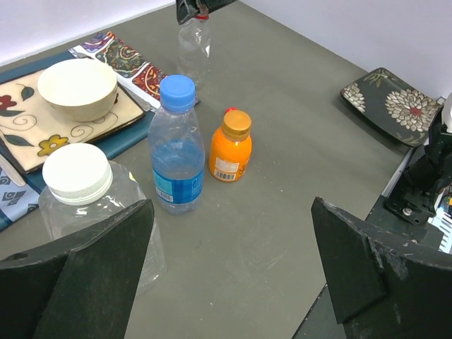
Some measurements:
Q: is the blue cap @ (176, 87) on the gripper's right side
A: No
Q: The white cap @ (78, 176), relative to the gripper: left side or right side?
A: Left
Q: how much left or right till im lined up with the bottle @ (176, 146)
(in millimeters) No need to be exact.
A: Left: 57 mm
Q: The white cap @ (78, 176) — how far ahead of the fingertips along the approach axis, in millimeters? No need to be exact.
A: 27 mm
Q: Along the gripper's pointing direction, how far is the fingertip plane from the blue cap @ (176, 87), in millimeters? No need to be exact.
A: 133 mm
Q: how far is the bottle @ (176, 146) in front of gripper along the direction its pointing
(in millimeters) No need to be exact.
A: 120 mm
